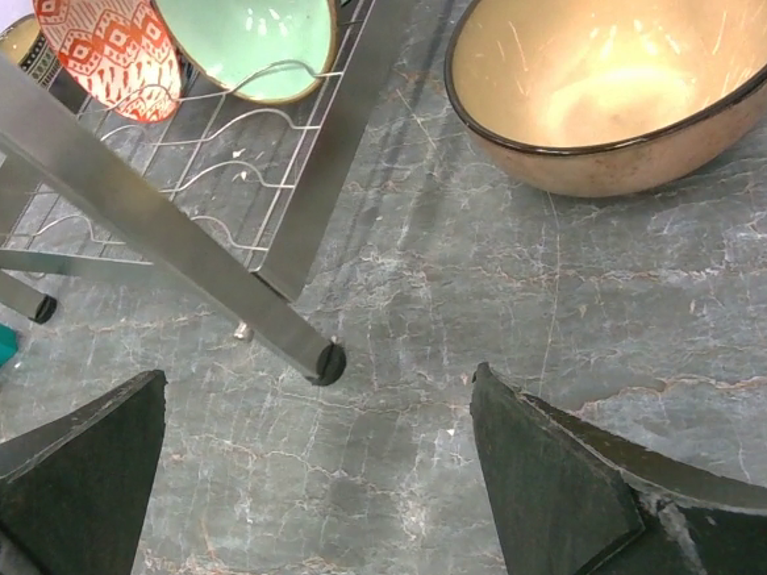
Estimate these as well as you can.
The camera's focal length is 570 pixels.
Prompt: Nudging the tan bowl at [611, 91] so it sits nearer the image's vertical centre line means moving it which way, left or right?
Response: left

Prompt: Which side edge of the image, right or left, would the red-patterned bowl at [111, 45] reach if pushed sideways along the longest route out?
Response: right

